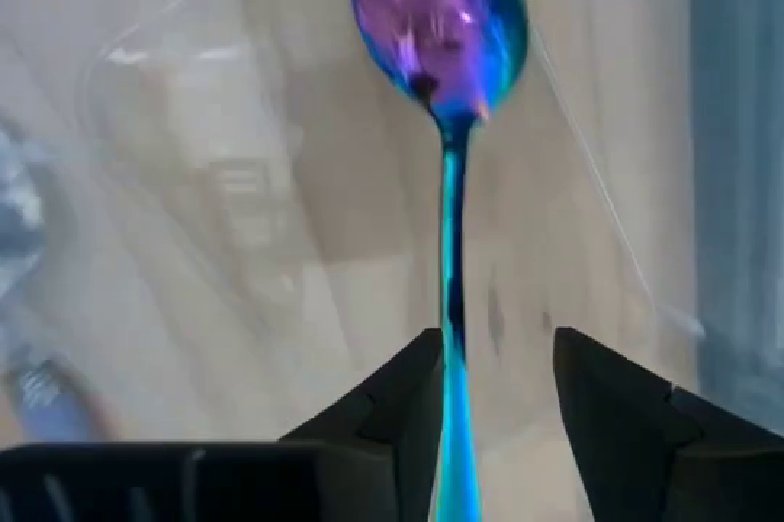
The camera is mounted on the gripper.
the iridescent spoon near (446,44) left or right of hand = left
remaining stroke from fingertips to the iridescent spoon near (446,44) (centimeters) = 2
